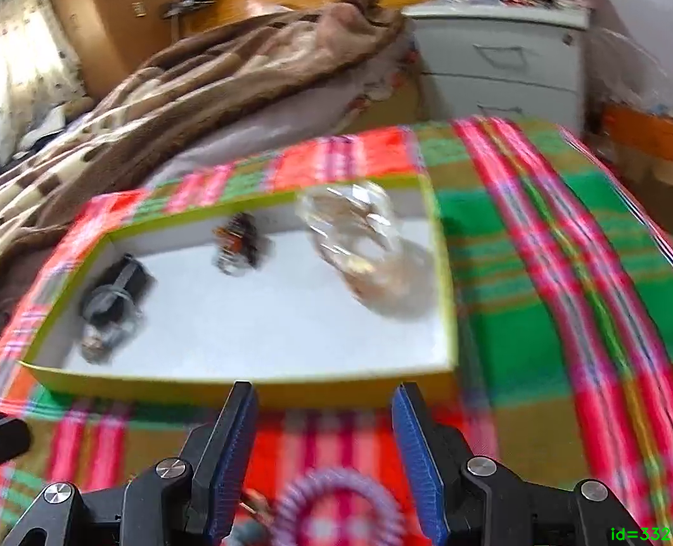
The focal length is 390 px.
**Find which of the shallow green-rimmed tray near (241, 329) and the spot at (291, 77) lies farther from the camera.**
Comparing the spot at (291, 77) and the shallow green-rimmed tray near (241, 329), the more distant object is the spot at (291, 77).

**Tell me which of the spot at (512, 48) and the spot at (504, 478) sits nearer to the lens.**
Between the spot at (504, 478) and the spot at (512, 48), the nearer to the camera turns out to be the spot at (504, 478).

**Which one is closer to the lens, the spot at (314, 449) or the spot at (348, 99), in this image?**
Of the spot at (314, 449) and the spot at (348, 99), nearest the camera position is the spot at (314, 449).

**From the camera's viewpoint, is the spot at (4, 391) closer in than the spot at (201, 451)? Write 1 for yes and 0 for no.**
0

